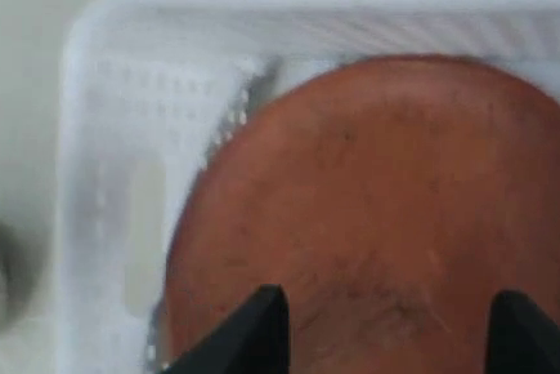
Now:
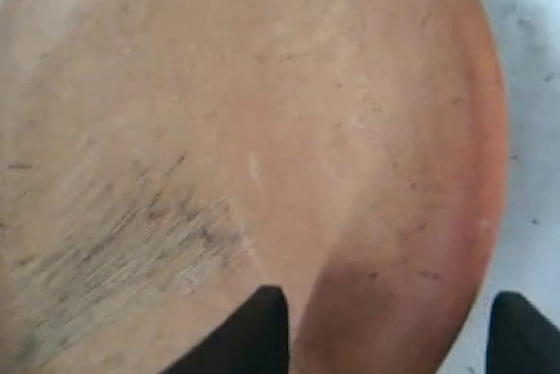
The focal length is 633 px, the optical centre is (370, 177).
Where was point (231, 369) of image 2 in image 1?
on the gripper
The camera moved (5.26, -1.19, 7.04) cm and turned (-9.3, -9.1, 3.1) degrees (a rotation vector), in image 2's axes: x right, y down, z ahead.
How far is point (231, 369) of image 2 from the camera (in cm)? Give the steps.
In image 1: it moves with the camera, so can't triangulate
Depth ≈ 8.4 cm
